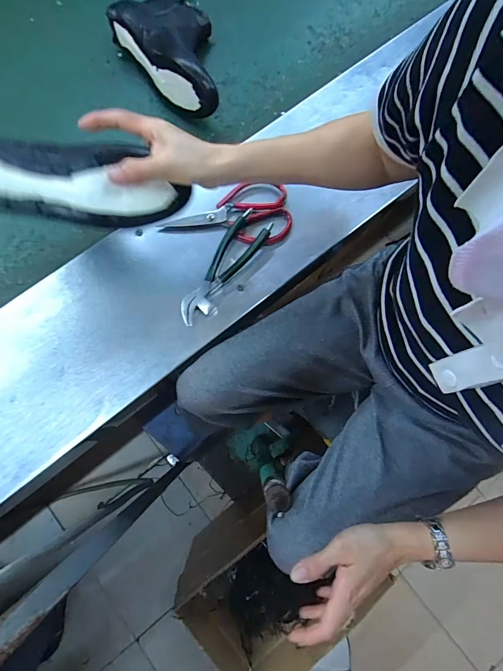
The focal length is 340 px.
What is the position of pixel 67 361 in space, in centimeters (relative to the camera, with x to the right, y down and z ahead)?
(-26.6, 3.7, 48.8)

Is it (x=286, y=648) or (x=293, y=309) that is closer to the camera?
(x=293, y=309)

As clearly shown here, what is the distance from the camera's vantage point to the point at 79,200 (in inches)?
14.21

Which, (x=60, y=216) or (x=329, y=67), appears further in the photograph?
(x=329, y=67)

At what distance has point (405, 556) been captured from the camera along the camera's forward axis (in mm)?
355

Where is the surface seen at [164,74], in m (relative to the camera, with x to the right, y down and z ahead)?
(-0.142, -0.424, 0.547)

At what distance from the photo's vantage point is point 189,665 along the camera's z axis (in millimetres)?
1101

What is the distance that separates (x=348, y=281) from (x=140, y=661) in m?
1.38

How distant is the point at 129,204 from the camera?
0.37 metres

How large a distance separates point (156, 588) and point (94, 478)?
43.8 centimetres

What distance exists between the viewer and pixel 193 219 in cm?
52.3

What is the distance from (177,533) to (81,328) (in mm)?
1003

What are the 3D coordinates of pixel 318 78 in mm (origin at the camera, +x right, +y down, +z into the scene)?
(120, -460, 602)

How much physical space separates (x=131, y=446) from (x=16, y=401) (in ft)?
2.55

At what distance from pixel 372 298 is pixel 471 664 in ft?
4.65

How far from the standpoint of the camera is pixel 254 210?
0.52 m

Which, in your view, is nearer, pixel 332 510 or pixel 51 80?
pixel 332 510

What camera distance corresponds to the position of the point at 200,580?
0.83m

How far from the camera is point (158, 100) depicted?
595 millimetres

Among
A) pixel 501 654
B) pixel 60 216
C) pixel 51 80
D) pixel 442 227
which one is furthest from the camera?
pixel 501 654

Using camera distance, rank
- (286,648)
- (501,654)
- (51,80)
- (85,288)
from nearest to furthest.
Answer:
(85,288) → (51,80) → (286,648) → (501,654)

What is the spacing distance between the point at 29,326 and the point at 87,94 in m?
0.44

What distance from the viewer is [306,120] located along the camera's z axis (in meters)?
0.57
